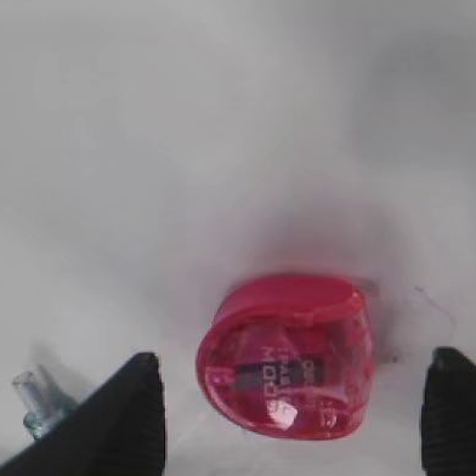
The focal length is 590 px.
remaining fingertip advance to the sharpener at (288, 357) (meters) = 0.01
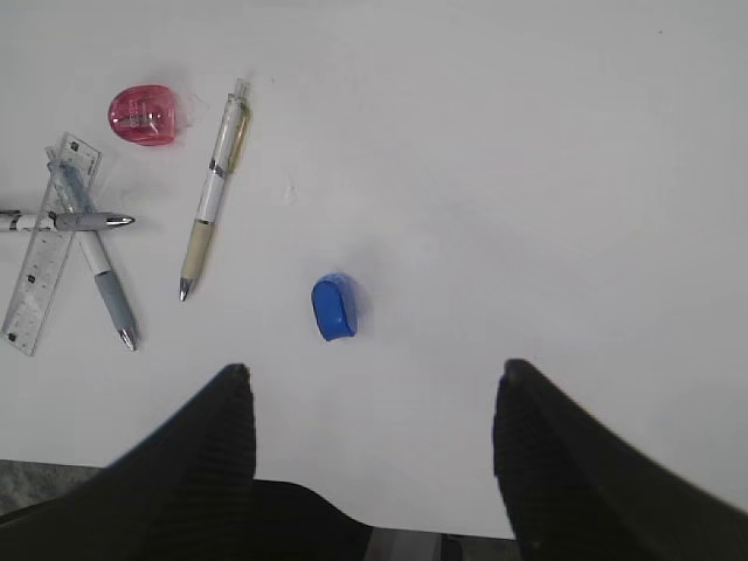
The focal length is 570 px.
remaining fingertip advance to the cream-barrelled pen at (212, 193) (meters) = 0.26
